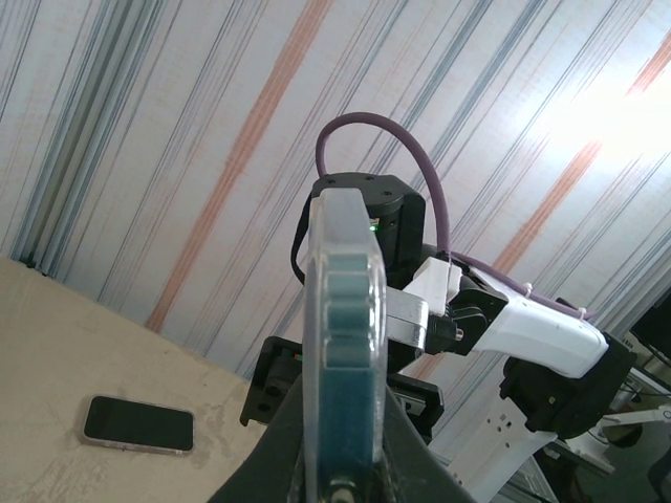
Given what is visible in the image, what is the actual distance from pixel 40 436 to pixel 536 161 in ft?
2.780

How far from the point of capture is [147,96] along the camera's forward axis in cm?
70.0

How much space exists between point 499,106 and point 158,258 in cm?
68.0

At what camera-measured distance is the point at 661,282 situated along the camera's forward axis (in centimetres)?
78.1

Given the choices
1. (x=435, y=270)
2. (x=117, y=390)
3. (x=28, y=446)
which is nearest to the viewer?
(x=435, y=270)

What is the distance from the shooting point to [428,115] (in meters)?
0.704

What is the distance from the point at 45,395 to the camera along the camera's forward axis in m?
0.541

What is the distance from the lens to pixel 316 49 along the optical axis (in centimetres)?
67.5

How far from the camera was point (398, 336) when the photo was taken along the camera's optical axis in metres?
0.161

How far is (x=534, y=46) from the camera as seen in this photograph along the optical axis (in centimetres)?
66.8

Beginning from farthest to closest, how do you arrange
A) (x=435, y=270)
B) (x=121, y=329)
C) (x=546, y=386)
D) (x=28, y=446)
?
(x=121, y=329), (x=28, y=446), (x=546, y=386), (x=435, y=270)

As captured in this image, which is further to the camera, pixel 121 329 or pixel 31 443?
pixel 121 329

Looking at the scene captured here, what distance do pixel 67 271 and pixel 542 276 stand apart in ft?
3.038

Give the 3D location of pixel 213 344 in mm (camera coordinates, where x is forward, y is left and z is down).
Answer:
(838, 242, 196)

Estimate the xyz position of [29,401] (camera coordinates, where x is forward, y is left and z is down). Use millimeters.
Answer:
(523, 390, 198)

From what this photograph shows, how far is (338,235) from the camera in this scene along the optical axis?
7.4cm

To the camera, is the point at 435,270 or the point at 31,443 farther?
the point at 31,443

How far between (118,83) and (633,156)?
2.968 ft

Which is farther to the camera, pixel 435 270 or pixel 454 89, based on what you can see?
pixel 454 89

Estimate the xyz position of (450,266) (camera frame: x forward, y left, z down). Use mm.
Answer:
(199, -58, 9)

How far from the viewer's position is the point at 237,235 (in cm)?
77.0

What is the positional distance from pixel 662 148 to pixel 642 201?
0.096 metres

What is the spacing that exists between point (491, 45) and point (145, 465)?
81.5 cm
